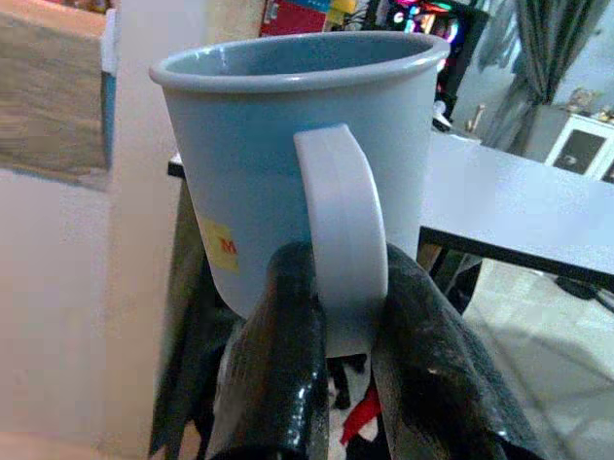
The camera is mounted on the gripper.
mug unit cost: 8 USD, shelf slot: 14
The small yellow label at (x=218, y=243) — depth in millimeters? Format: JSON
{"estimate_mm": 121}
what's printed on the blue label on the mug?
the label is yellow, not blue
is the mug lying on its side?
No, it's upright.
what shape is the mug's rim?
The rim is round, seen as an oval from this angle.
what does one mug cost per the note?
One mug costs 8 USD.
